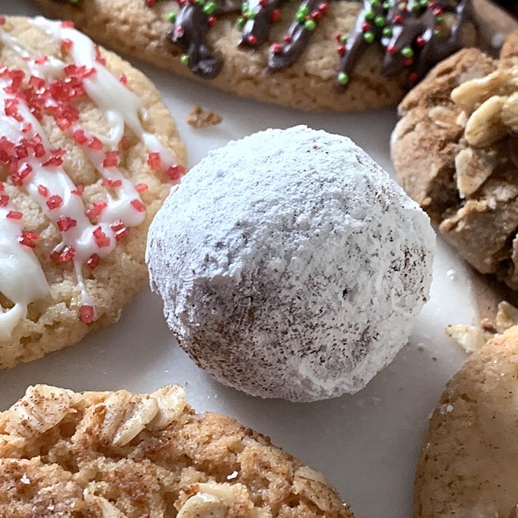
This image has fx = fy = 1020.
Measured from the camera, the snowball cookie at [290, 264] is 12cm away.
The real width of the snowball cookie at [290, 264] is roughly 3cm.
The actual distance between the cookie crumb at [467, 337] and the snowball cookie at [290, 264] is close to 3cm.
